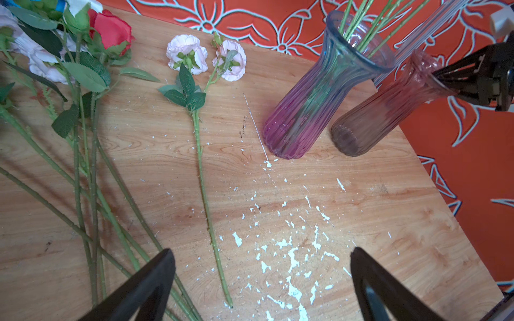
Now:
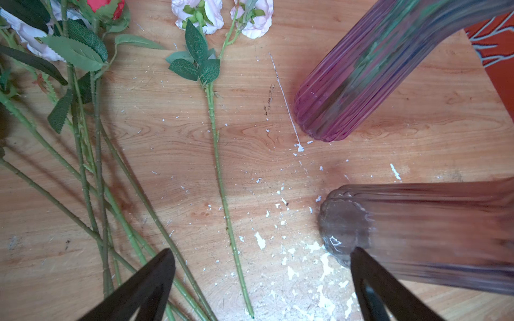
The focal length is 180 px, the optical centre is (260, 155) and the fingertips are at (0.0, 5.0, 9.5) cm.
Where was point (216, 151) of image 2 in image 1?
[200, 163]
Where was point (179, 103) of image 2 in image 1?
[168, 124]
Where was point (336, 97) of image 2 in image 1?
[292, 126]
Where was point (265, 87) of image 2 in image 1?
[239, 117]
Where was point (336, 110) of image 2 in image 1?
[294, 136]
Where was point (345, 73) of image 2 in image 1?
[297, 109]
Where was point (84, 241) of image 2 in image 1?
[67, 243]
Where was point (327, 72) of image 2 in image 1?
[285, 108]
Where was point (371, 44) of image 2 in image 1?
[311, 90]
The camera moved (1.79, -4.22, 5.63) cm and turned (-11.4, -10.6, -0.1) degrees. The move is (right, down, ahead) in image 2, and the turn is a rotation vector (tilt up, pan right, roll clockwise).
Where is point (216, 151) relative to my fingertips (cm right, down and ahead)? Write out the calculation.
Same point in image 1: (200, 163)
Lens distortion: small
With the camera's turn undone = (200, 163) rotated by (11.4, 10.6, 0.1) degrees = (235, 127)
Shift in y = 127 - 151 = -24 px
Pixels from centre = 127 - 155 = -28 px
Depth = (focal length * move down - pixels from centre * move ahead) / shift = (180 * (-4.22) - (-28) * 5.63) / (-24) = (-759.6 - (-157.64)) / (-24) = -601.96 / (-24) = 25.1 cm
Right of the camera = (x - centre x) * depth / focal length = (216 - 260) * 25.1 / 180 = -6.1 cm
Down from the camera = (y - centre y) * depth / focal length = (151 - 155) * 25.1 / 180 = -0.6 cm
Offset = (right, down, depth) - fingertips = (-6.1, -0.6, 25.1) - (0.0, 5.0, 9.5) = (-6.1, -5.6, 15.6) cm
Is that point where the fingertips would close? no
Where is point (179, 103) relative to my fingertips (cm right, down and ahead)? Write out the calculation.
Same point in image 1: (168, 124)
Lens distortion: small
With the camera's turn undone = (168, 124) rotated by (11.4, 10.6, 0.1) degrees = (203, 89)
Shift in x = 203 - 179 = 24 px
Pixels from centre = 203 - 260 = -57 px
Depth = (focal length * move right - pixels from centre * move ahead) / shift = (180 * 1.79 - (-57) * 5.63) / 24 = (322.2 - (-320.91)) / 24 = 643.11 / 24 = 26.8 cm
Right of the camera ≈ -12.0 cm
Down from the camera ≈ -7.2 cm
Offset = (right, down, depth) - fingertips = (-12.0, -7.2, 26.8) - (0.0, 5.0, 9.5) = (-12.0, -12.2, 17.3) cm
Is that point where the fingertips would close? no
